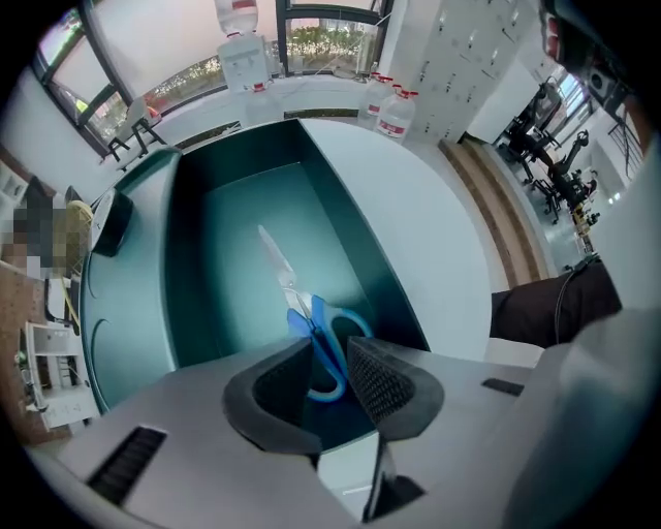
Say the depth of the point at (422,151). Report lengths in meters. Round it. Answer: It's 1.3 m away.
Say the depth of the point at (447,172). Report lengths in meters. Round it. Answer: It's about 1.2 m away.
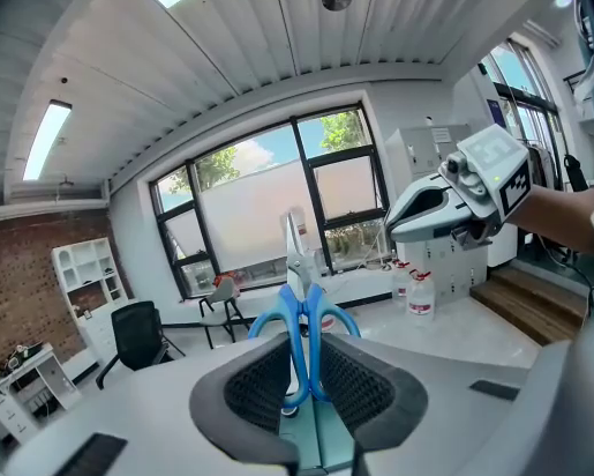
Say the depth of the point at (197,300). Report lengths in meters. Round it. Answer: It's 2.8 m away.
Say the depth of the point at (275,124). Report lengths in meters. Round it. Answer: It's about 2.4 m away.
